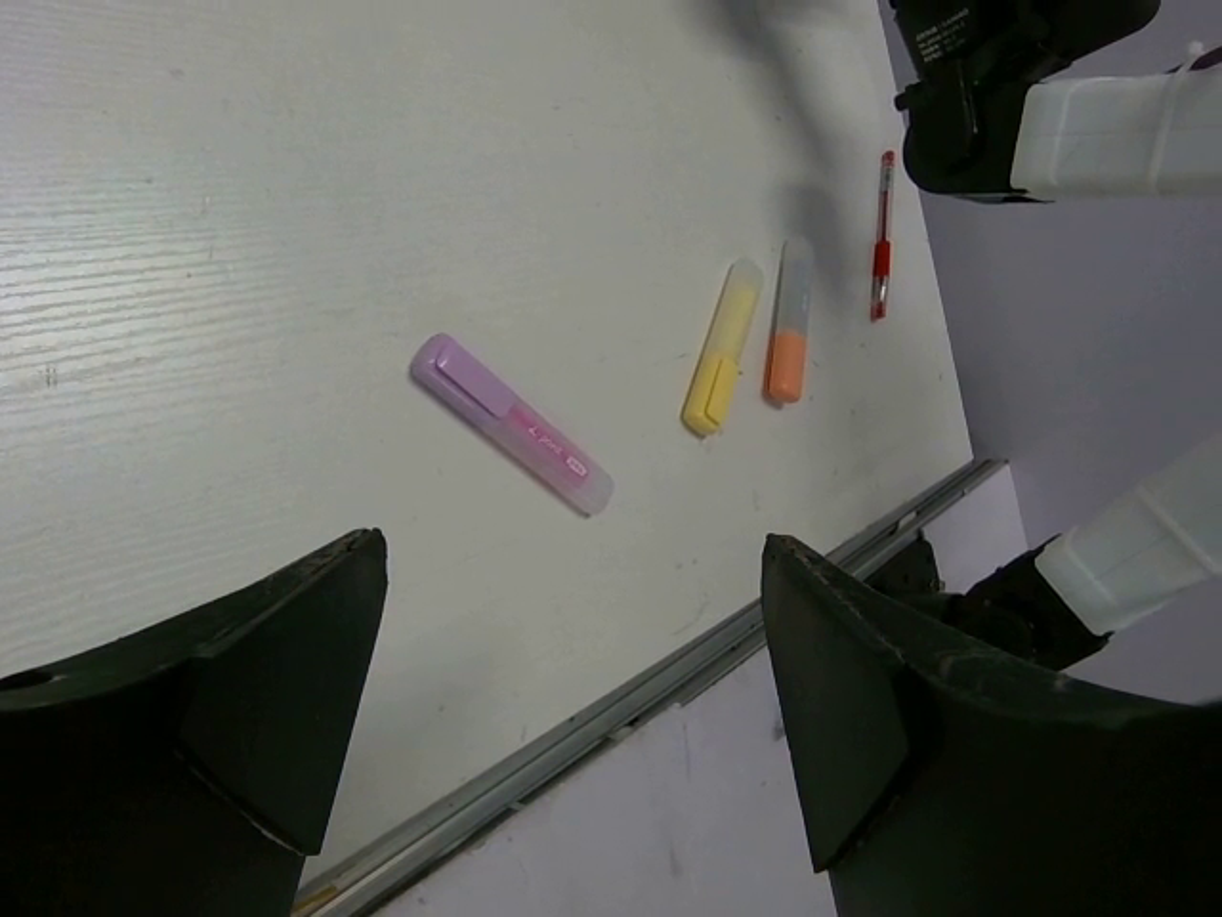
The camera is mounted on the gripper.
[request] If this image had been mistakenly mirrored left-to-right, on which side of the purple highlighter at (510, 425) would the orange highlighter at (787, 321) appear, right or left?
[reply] Left
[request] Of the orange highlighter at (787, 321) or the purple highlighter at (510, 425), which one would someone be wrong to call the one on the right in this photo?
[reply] The purple highlighter
